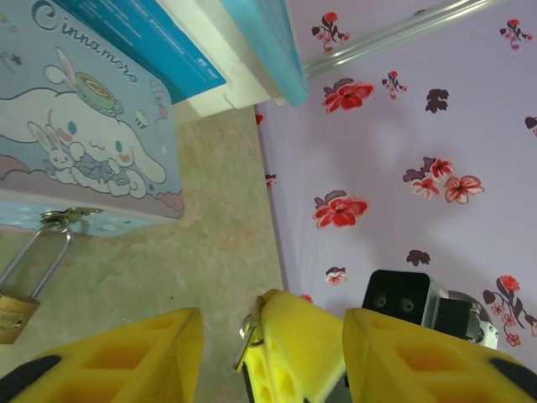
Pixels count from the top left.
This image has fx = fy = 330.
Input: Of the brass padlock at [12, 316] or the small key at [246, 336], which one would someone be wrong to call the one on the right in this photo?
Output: The brass padlock.
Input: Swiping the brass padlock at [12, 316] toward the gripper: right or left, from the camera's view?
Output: Right.
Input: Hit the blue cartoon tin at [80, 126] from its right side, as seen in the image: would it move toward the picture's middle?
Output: No.
